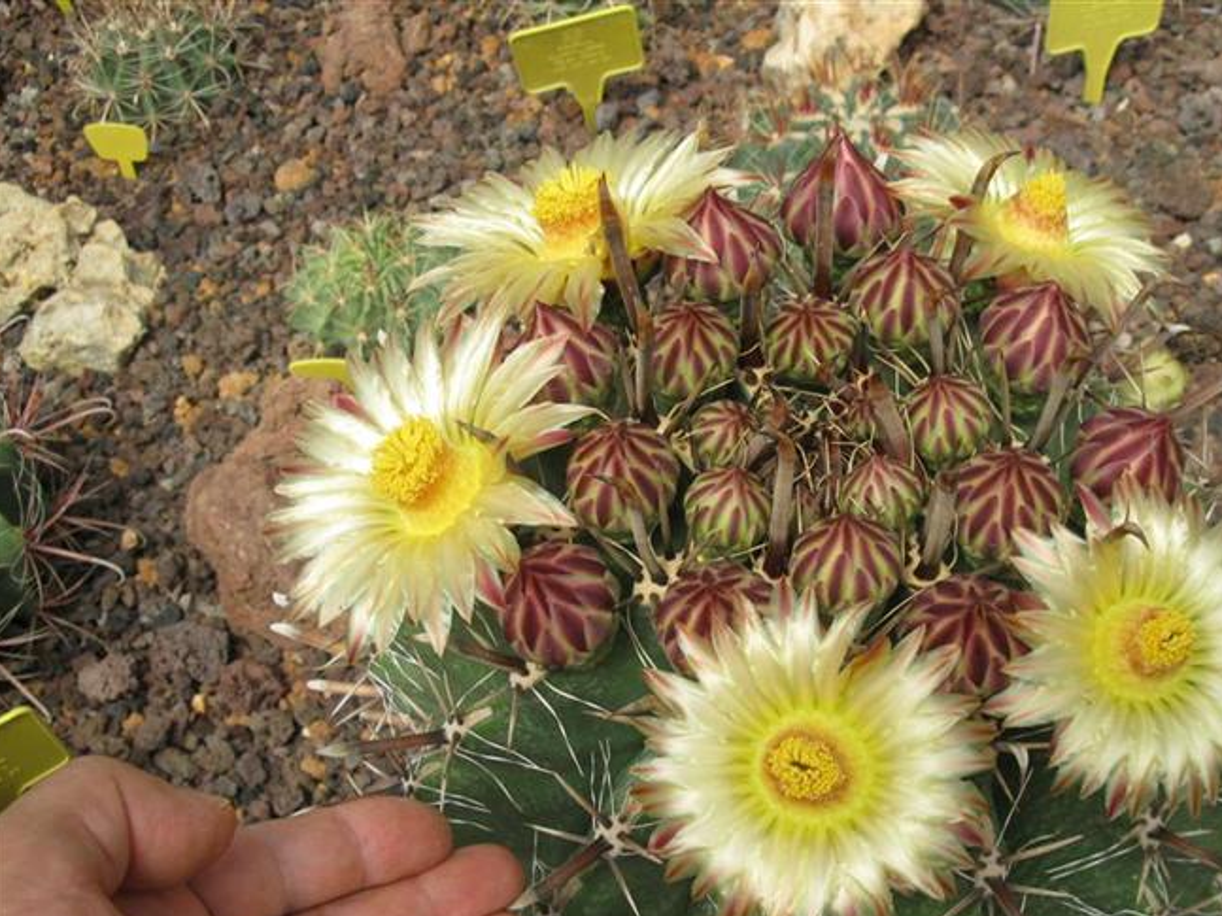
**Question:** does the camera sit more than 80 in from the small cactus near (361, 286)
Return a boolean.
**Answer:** False

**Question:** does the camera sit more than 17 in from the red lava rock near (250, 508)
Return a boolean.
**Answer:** True

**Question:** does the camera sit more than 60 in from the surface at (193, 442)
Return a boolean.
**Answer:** False

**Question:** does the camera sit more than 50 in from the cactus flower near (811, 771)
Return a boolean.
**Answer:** False

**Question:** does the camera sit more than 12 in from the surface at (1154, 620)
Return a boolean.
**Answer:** True

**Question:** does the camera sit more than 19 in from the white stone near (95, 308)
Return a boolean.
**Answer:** True

